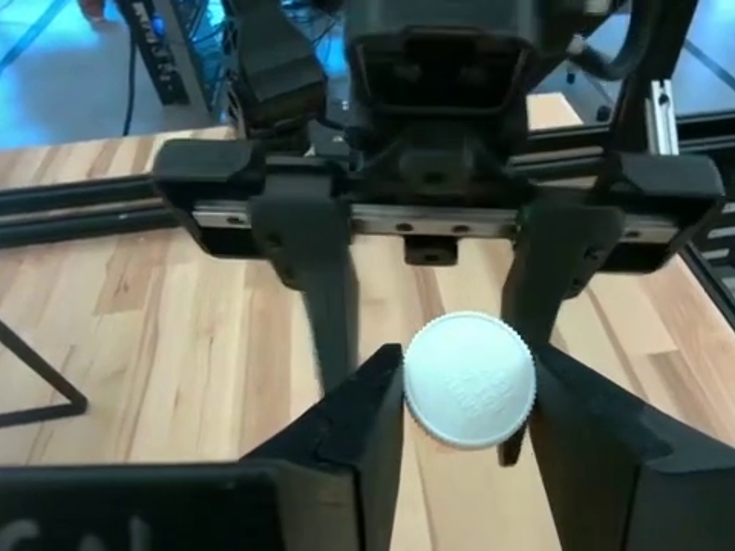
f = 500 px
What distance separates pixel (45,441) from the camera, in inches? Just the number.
15
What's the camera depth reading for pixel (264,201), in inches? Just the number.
6
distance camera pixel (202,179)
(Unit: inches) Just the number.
6
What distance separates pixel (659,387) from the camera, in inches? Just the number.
14
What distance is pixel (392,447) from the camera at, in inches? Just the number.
3
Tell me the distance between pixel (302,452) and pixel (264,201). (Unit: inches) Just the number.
4
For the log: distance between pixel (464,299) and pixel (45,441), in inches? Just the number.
13
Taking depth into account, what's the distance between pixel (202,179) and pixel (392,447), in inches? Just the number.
4
